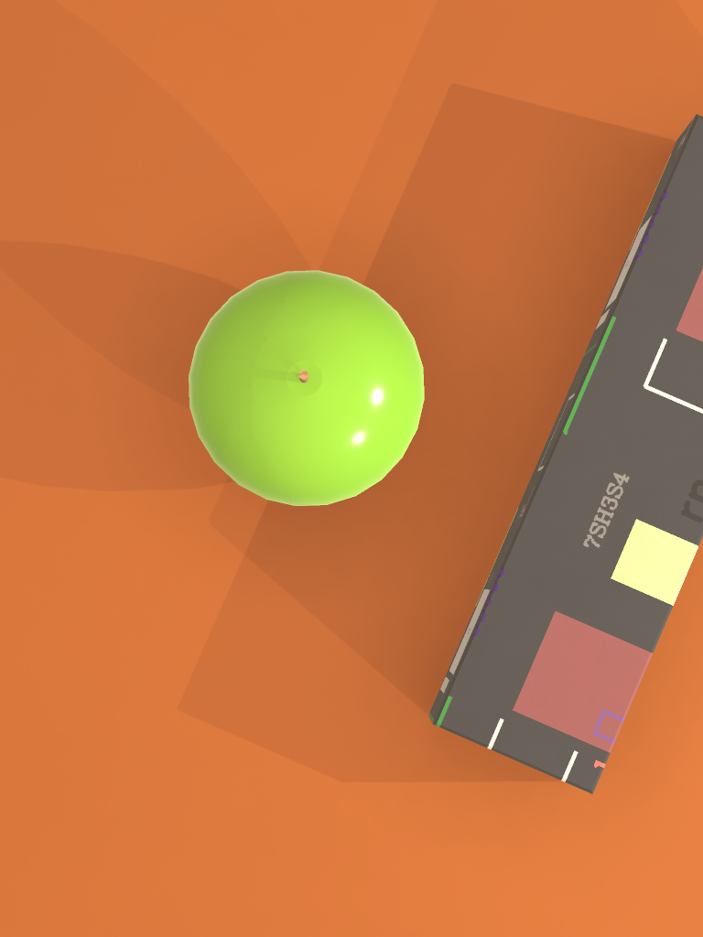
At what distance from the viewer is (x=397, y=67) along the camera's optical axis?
2.013 ft

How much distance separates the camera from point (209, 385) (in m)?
0.557

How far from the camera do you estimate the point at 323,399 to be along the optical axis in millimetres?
546

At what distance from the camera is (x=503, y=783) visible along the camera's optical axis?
1.977 feet

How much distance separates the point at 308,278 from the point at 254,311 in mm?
19

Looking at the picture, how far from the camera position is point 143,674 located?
1.982 feet

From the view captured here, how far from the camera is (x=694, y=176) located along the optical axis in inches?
22.65

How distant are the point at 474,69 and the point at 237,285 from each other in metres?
0.098

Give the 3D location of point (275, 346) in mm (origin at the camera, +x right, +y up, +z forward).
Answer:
(-21, 33, 548)

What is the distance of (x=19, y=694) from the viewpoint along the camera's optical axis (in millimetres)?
604

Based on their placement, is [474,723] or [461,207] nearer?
[474,723]

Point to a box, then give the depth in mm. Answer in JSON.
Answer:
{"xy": [600, 515], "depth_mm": 570}

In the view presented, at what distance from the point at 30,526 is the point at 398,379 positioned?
5.03 inches

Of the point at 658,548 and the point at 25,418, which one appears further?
the point at 25,418

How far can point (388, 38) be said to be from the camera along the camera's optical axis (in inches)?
24.17

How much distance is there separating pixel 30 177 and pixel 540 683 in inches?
8.54

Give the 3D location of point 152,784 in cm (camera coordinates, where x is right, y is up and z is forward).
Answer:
(-6.0, -9.5, 60.2)
